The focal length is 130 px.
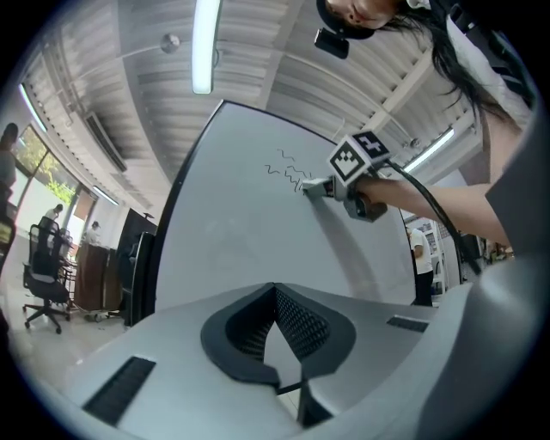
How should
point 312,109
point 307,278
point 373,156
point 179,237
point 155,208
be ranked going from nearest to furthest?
point 373,156
point 179,237
point 307,278
point 312,109
point 155,208

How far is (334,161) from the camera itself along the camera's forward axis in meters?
0.204

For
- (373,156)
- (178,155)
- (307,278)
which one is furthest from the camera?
(178,155)

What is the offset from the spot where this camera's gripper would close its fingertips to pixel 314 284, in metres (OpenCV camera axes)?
(0.085, 0.101, 0.164)

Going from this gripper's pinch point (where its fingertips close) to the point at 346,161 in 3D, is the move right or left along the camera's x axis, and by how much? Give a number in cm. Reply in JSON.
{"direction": "right", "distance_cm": 10.8}

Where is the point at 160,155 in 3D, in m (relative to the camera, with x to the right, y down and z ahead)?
(-2.023, -1.104, 1.717)

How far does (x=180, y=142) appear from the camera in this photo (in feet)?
5.380

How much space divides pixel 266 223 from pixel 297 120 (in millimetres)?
1851

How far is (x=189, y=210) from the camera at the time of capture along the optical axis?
0.228 metres

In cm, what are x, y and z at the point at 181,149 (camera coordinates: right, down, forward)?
(-157.1, -117.3, 176.4)

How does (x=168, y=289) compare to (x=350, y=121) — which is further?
(x=350, y=121)

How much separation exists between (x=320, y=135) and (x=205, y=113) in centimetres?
166.5

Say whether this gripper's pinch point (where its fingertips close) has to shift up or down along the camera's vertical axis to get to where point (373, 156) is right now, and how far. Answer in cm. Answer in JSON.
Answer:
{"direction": "up", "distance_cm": 14.1}

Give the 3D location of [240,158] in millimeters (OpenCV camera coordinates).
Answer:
(-92, -160, 322)

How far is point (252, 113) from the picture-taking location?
426 millimetres

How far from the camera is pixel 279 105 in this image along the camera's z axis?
1296mm

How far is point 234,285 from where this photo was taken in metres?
0.214

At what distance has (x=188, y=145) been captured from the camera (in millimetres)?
1732

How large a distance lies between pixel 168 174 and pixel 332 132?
10.209ft

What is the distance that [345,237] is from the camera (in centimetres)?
36.6

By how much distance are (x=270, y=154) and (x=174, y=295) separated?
41.5 cm

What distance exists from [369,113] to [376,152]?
7.100 feet

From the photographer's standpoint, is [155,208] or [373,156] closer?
[373,156]

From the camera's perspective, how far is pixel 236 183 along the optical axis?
0.956 ft

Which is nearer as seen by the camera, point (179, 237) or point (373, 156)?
point (373, 156)

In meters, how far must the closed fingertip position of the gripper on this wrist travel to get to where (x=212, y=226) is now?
0.184

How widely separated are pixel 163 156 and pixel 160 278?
2758 millimetres
